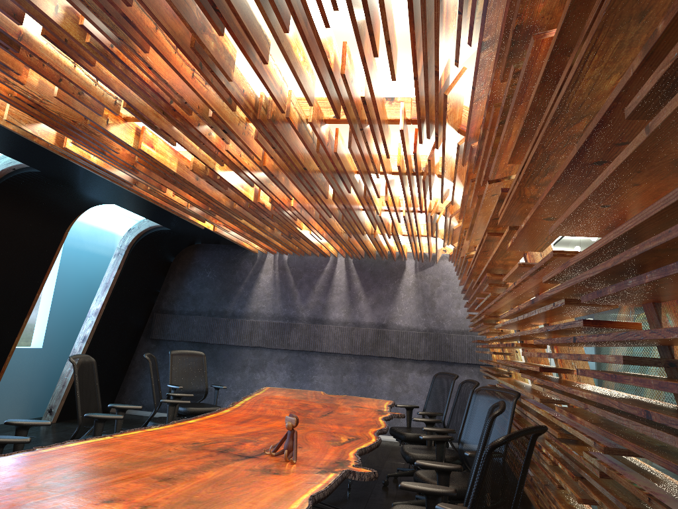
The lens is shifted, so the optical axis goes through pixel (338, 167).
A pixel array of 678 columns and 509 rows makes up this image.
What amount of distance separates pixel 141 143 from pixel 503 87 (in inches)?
126

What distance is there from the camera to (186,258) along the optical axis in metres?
10.9

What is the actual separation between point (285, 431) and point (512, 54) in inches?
132

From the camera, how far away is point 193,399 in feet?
25.3

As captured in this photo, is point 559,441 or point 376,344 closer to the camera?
point 559,441

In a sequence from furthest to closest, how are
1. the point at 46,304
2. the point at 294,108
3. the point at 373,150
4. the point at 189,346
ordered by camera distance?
the point at 189,346
the point at 46,304
the point at 373,150
the point at 294,108

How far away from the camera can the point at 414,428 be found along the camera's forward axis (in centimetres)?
681

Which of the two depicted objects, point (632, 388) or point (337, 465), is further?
point (632, 388)

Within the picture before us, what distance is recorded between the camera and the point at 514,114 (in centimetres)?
252

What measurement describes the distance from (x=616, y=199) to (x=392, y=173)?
398 centimetres

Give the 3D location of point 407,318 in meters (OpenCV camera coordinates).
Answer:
(1.18, 2.59, 9.96)

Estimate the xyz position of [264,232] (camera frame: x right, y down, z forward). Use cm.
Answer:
(-107, 93, 835)

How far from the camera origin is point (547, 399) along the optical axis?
3.55 meters

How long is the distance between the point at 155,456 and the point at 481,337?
7.43m

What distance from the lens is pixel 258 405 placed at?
580cm

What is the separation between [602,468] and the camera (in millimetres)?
2295

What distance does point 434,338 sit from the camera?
32.1 ft

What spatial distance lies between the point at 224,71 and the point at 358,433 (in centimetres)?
298

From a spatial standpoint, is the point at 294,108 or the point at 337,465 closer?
the point at 337,465

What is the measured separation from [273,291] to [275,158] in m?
6.10

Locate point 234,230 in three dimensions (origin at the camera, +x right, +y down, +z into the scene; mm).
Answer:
(-1535, 921, 8493)

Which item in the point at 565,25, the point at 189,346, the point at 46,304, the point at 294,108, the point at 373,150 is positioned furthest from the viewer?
the point at 189,346

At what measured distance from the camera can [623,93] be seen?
4.34 feet
